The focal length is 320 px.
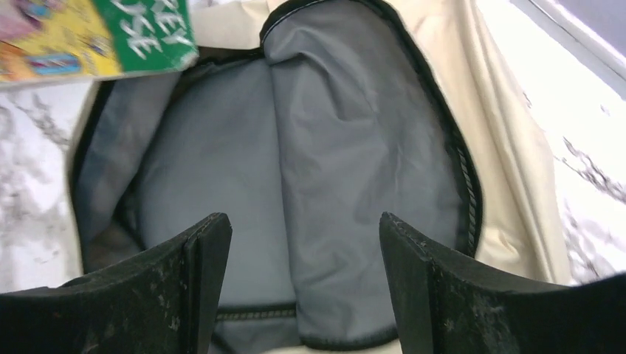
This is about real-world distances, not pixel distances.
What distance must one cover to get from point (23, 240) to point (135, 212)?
5.36 inches

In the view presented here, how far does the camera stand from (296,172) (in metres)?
0.275

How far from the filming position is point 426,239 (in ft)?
0.346

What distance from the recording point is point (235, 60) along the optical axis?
32.6 cm

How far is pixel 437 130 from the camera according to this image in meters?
0.225

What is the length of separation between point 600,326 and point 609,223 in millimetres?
335

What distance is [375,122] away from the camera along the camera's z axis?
0.849ft

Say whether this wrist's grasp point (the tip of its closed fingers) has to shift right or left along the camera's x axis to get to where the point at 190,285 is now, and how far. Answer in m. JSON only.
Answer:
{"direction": "left", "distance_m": 0.035}

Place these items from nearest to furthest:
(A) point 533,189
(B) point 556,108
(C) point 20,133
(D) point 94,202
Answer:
1. (A) point 533,189
2. (D) point 94,202
3. (B) point 556,108
4. (C) point 20,133

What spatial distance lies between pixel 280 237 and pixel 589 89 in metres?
0.333

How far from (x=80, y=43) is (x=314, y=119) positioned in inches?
6.49

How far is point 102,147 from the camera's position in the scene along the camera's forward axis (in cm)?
25.3

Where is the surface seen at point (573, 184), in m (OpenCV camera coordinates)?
(0.239, 0.005, 0.291)

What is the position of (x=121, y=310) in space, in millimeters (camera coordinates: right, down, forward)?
(-41, 28, 67)

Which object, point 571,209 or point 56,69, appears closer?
point 56,69

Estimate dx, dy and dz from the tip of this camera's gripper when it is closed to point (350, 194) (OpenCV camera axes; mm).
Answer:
(33, -7, 106)

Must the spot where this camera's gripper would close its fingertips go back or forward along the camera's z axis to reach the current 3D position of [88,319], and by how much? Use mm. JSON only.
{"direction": "back", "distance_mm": 91}

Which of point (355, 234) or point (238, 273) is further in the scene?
point (238, 273)

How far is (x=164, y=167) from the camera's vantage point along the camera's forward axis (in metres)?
0.305

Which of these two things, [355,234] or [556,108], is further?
[556,108]

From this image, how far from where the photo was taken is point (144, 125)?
282mm

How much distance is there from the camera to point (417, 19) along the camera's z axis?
0.297 meters

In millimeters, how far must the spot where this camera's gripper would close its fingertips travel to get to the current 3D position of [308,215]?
117

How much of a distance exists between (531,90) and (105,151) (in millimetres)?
395

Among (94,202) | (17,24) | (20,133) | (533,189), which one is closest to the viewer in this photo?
(17,24)

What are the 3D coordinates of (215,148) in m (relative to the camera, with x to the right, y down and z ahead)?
(-0.096, -0.029, 0.307)
